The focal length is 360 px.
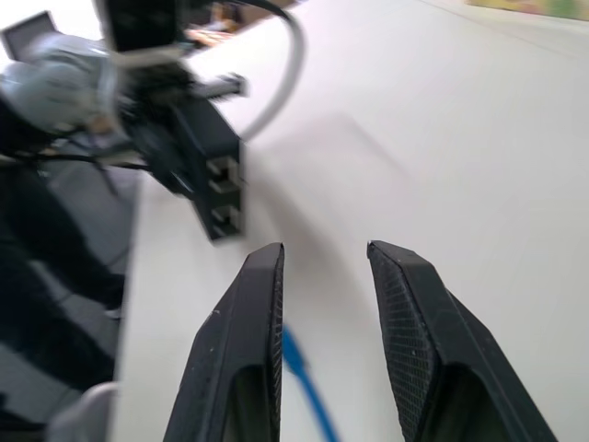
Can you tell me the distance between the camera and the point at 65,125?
11.00 inches

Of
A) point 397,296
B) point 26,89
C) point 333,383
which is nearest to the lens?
point 397,296

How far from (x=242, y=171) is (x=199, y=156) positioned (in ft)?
0.071

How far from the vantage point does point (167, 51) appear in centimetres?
19.4

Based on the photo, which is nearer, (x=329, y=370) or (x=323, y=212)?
(x=329, y=370)

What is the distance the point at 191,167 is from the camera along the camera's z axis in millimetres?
175

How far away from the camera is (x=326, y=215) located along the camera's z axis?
260 mm

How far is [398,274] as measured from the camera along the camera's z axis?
7.5 cm

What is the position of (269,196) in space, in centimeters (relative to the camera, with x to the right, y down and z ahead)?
(-1.7, -1.9, 29.4)

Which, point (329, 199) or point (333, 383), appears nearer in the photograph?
point (333, 383)

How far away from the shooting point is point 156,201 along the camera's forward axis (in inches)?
13.53

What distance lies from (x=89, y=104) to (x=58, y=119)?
2.9cm

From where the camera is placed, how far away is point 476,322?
6.4cm

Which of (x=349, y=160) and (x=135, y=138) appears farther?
(x=349, y=160)

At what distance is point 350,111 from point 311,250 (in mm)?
157

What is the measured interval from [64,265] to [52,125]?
2.539 feet

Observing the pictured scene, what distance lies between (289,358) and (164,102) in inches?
6.08

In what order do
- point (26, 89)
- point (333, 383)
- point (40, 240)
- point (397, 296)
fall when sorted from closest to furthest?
point (397, 296)
point (333, 383)
point (26, 89)
point (40, 240)

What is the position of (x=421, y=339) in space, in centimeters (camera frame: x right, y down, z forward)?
(2.3, 2.1, 6.3)

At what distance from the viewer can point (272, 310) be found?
0.067 metres

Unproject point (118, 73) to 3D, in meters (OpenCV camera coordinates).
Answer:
(-0.093, -0.080, 0.195)

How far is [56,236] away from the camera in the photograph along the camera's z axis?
2.946 feet

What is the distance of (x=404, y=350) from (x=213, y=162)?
117 mm
